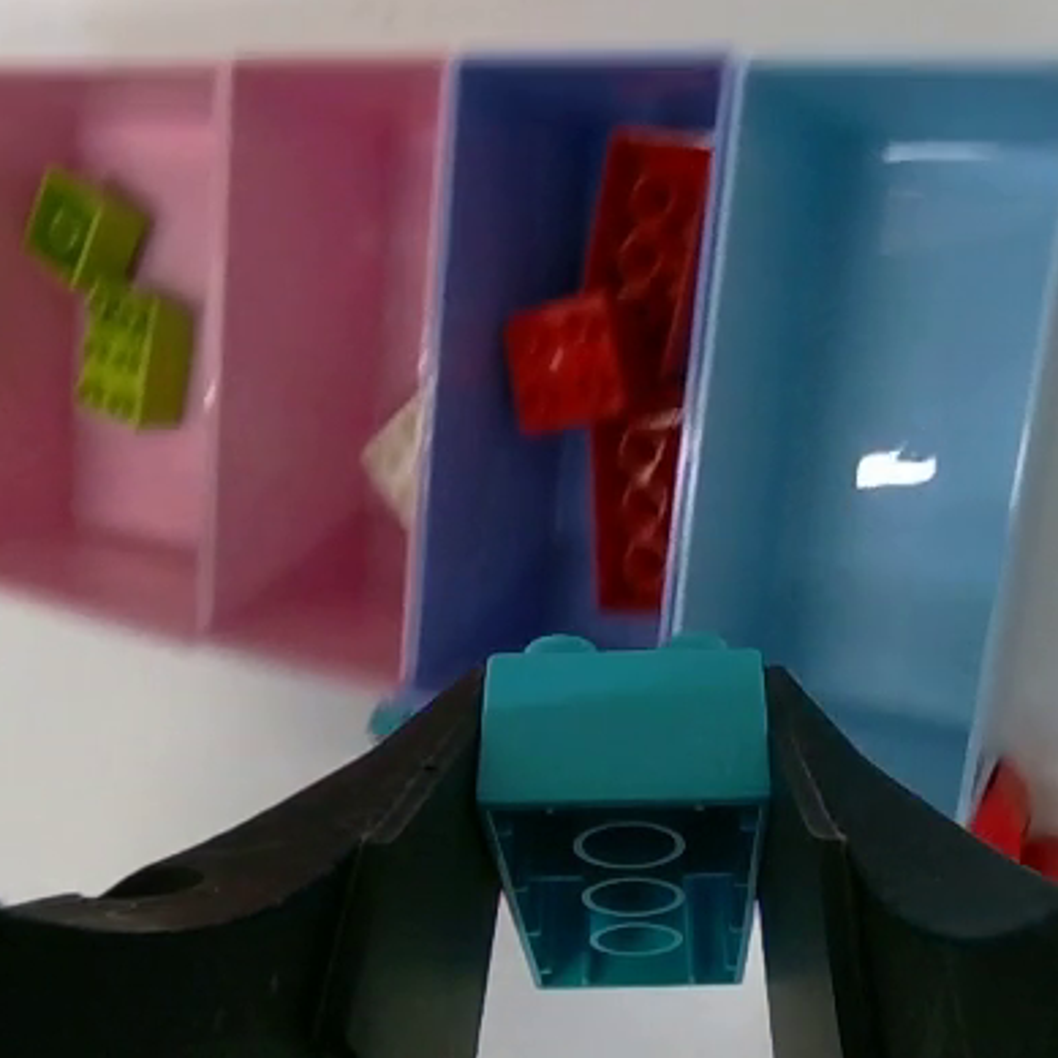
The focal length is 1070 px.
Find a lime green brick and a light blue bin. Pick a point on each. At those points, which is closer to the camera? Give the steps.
Lime green brick: pixel (85, 232), depth: about 38.2 cm
Light blue bin: pixel (896, 213), depth: about 28.9 cm
Compare the depths: 28.9 < 38.2
Closer: light blue bin
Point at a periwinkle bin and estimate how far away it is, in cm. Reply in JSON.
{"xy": [507, 526], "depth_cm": 30.9}
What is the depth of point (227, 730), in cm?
41.1
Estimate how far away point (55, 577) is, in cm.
36.2
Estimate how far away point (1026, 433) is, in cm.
26.3
